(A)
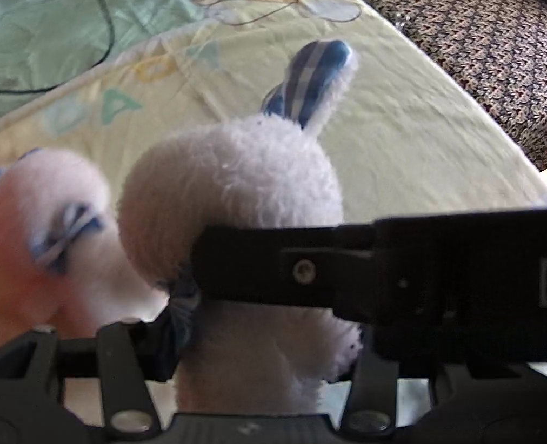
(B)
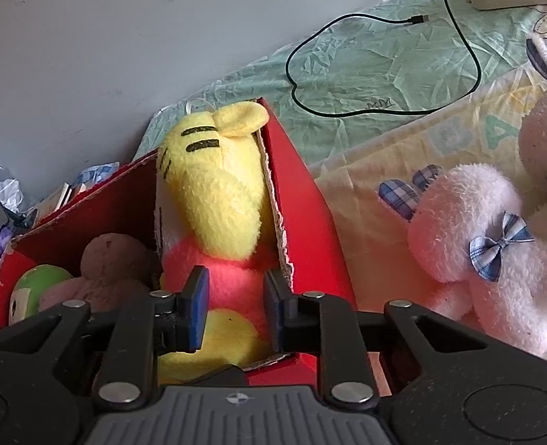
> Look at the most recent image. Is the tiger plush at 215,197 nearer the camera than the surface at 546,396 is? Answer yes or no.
No
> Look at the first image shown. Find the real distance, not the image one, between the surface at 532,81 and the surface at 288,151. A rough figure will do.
62 cm
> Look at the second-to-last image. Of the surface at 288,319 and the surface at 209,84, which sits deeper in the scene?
The surface at 209,84
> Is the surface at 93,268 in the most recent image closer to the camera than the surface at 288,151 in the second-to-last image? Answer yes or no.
No
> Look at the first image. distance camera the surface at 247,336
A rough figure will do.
10 cm
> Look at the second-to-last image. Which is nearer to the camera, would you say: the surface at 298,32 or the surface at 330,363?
The surface at 330,363
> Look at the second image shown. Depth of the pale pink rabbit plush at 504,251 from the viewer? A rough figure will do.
19 cm
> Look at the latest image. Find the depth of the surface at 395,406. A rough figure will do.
6 cm
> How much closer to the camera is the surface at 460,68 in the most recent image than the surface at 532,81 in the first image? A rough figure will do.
15 cm
